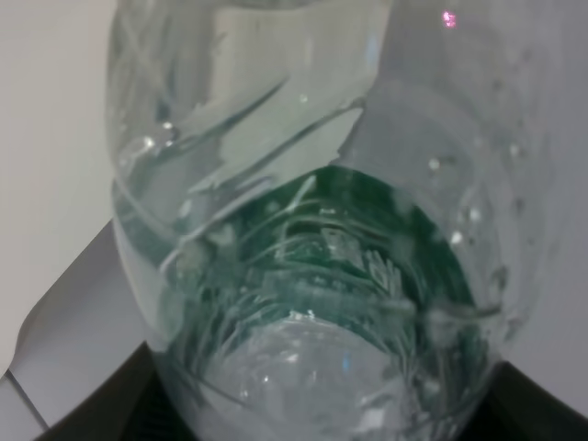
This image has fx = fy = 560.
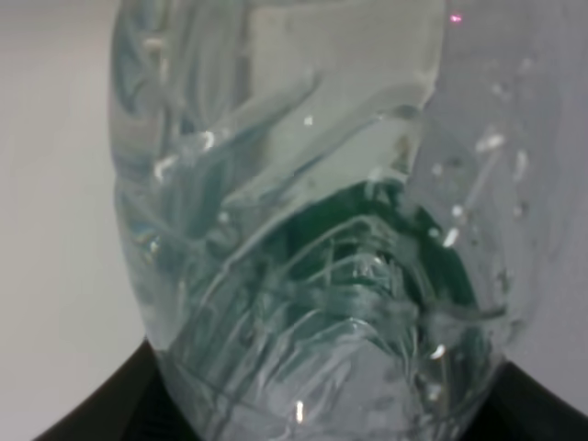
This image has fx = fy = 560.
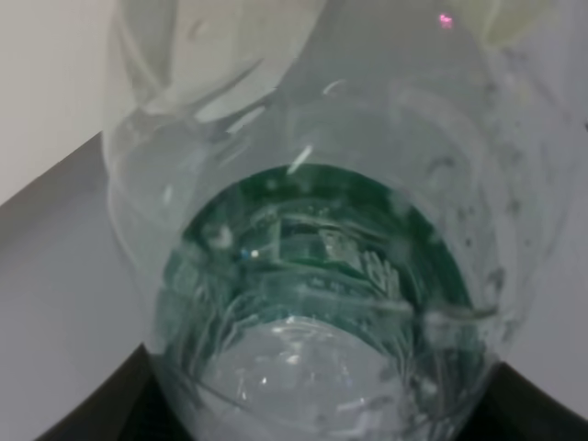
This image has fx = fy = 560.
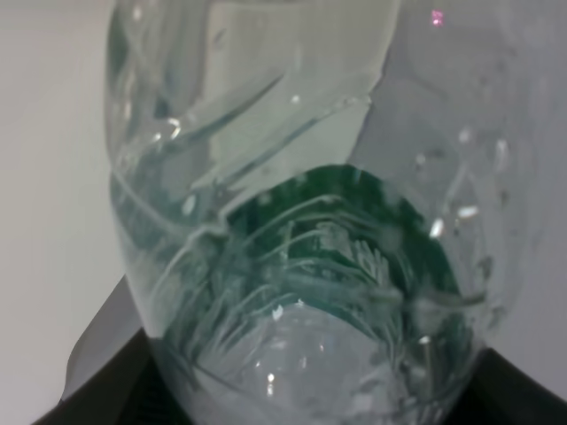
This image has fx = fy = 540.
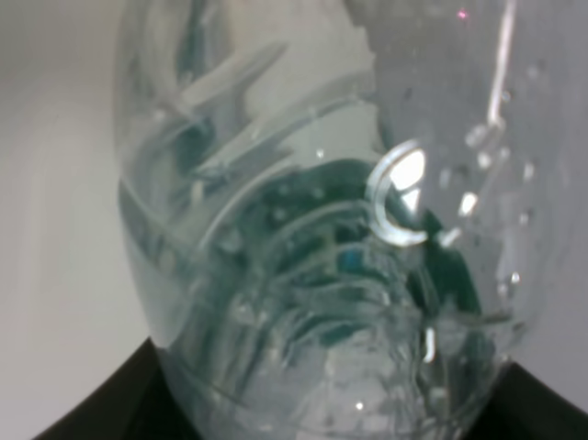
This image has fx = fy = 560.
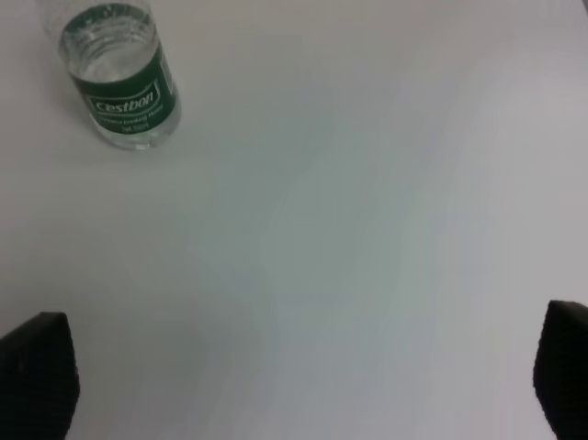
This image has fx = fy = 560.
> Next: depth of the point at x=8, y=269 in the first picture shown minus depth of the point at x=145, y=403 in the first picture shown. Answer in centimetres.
14.0
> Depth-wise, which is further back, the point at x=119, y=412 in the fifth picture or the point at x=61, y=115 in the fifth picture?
point at x=61, y=115 in the fifth picture
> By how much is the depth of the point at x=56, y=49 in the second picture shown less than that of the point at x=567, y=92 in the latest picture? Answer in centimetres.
23.9
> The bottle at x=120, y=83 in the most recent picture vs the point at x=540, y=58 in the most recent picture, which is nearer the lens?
bottle at x=120, y=83 in the most recent picture
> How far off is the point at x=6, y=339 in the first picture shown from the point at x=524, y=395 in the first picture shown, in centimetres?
26.5
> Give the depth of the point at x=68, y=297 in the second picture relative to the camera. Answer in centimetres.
22.8
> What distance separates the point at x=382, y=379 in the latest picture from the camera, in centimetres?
30.9
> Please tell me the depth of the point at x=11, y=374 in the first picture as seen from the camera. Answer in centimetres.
31.7
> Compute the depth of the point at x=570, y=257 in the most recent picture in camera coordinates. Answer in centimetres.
35.0
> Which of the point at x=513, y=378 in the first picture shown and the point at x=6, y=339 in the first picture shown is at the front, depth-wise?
point at x=513, y=378 in the first picture shown
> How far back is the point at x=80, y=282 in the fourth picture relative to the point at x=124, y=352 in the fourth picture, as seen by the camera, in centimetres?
15.0
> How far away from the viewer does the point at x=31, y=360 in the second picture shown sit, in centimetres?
22.9
